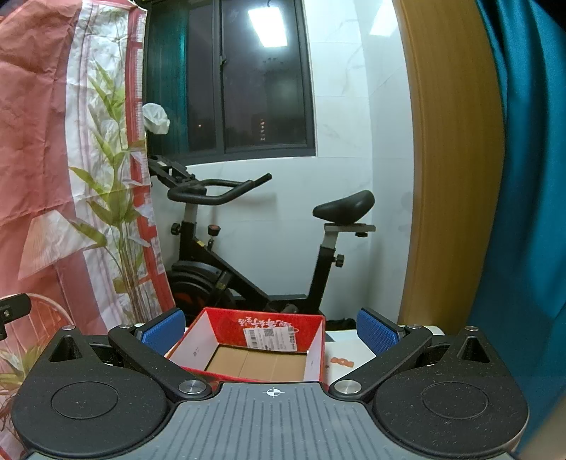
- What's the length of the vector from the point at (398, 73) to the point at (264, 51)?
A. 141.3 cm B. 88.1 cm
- B.
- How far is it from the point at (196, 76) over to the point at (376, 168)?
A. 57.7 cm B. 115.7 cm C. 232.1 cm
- B.
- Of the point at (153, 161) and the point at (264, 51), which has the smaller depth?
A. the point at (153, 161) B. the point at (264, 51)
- A.
